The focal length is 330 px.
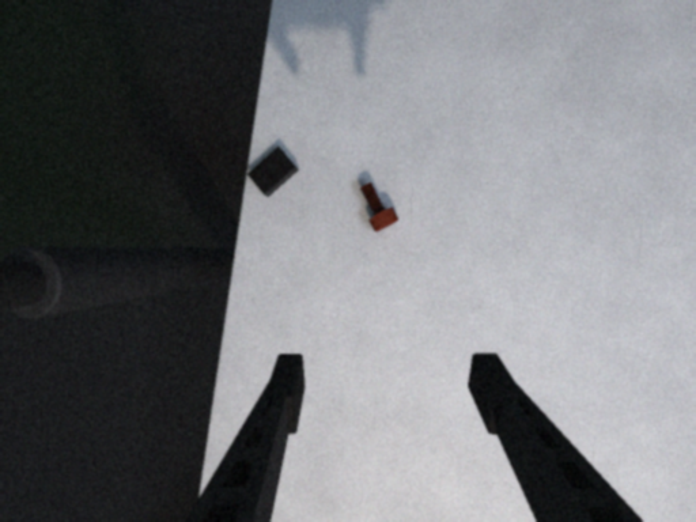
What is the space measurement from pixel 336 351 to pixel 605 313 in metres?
0.30

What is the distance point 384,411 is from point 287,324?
0.501 feet

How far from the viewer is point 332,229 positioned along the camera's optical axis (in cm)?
38.7

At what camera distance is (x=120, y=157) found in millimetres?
1087

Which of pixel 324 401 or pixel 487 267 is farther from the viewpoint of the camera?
pixel 324 401

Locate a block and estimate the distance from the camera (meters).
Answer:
[272, 171], 0.373 meters

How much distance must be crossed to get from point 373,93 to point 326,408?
1.217 ft

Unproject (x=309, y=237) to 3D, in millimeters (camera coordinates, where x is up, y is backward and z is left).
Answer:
(28, -390, 46)

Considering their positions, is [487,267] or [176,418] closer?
[487,267]

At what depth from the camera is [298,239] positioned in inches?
15.41

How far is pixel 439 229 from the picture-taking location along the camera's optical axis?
0.37m

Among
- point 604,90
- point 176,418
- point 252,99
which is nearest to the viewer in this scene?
point 604,90

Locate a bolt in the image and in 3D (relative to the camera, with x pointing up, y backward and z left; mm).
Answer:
(378,210), at (55, -358, -33)

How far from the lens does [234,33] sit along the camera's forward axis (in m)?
1.03

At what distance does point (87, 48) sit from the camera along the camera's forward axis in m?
1.08

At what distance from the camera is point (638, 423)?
0.36 meters

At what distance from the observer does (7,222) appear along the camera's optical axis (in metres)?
1.14

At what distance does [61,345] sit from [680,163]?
5.238 ft

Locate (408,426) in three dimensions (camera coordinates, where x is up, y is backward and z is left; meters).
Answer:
(-0.193, -0.387, -0.071)
